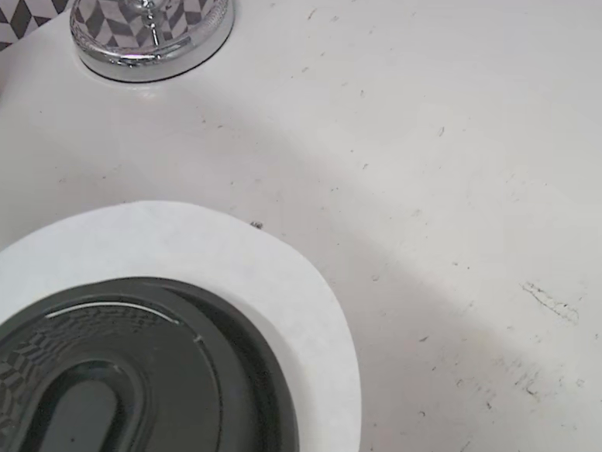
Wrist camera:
Relative to the camera, the surface at [114, 269] sits at a depth of 6 inches.
From where the picture was taken, the surface at [106, 25] is about 20 inches away.
The surface at [520, 129] appears at a camera distance of 17 inches.
The surface at [239, 343] appears at a camera distance of 5 inches.
Weighing the surface at [244, 304] against the surface at [423, 440] for camera distance, the nearer is the surface at [244, 304].
As far as I can tell, the surface at [447, 447] is 11 inches from the camera.
The estimated distance from the surface at [239, 343] to the surface at [447, 447] is 8 inches.
